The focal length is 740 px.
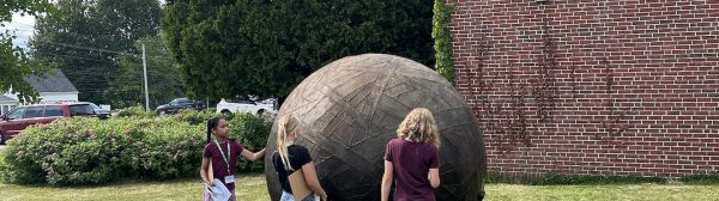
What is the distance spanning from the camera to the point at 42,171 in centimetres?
1323

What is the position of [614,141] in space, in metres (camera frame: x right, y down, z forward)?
(3.64, 0.59, 10.62)

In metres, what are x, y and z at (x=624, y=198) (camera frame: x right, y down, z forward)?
(3.26, 1.20, 9.11)

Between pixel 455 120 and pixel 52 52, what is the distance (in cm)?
6744

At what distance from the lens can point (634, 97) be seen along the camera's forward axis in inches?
411

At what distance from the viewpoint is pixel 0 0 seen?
34.6 ft

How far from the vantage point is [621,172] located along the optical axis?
10664mm

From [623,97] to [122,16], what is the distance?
68061 mm

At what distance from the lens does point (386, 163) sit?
5.21 meters

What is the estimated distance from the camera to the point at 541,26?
10938 mm

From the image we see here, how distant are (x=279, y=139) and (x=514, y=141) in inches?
266

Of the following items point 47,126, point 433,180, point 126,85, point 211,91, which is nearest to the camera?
point 433,180

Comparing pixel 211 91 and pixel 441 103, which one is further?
pixel 211 91

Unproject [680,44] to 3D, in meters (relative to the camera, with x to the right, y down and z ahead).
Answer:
(4.36, -0.76, 10.09)

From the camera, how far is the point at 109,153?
12.9 metres

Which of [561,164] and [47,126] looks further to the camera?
[47,126]

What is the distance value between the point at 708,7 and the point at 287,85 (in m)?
8.77

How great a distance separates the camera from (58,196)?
1146cm

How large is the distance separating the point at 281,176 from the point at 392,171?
800 mm

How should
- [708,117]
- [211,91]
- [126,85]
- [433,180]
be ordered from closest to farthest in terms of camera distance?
[433,180], [708,117], [211,91], [126,85]

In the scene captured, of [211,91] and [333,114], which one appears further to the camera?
[211,91]

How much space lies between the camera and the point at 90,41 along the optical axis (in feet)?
227

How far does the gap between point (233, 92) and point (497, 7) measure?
7340mm
